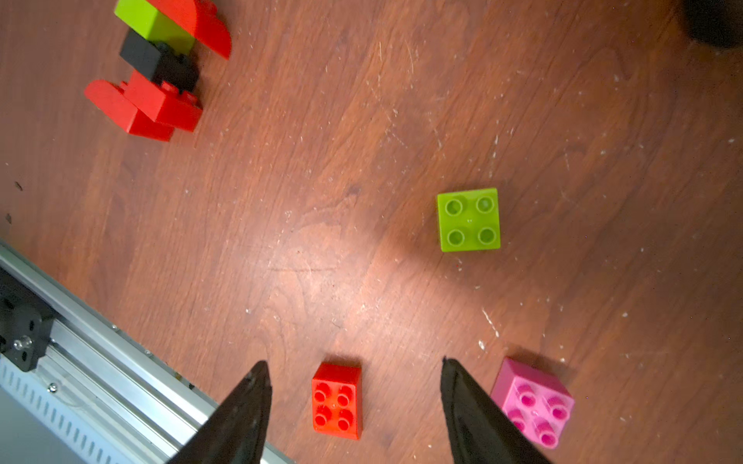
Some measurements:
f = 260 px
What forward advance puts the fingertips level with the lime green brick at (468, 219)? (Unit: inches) 2.8 in
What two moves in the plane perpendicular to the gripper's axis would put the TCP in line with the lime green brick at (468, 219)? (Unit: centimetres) 6.1 cm to the right, then 2.6 cm up
